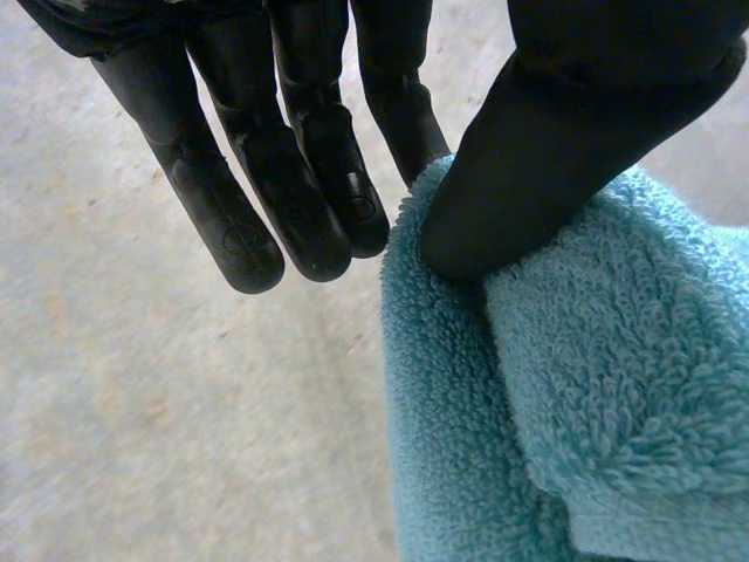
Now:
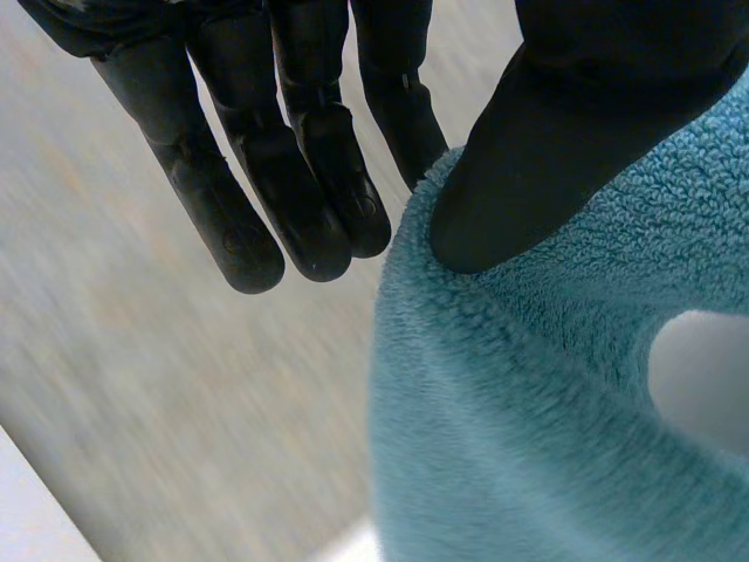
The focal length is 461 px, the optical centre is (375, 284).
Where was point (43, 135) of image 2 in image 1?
[54, 275]
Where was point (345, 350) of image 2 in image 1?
[236, 537]
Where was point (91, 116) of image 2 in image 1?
[101, 271]
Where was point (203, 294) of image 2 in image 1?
[129, 449]
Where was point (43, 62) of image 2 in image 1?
[82, 220]
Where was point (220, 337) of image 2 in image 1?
[128, 494]
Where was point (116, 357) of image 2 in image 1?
[22, 488]
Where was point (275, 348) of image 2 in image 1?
[173, 518]
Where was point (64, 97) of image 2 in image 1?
[86, 251]
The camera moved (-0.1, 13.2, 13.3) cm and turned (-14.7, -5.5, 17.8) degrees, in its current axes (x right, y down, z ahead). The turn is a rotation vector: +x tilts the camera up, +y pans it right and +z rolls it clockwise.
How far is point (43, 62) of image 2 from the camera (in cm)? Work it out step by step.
Same point in image 1: (82, 220)
Lens distortion: small
Without the rotation = (82, 220) rotated by (14.7, 5.5, -17.8) degrees = (106, 190)
Parallax in y = 190 - 62 = 128 px
Pixels from centre = 190 - 284 = -94 px
Depth = (focal length × move down - pixels from centre × move ahead) / parallax = (461 × 13.2 - (-94) × 13.3) / 128 = (6085.2 - (-1250.2)) / 128 = 7335.4 / 128 = 57.3 cm
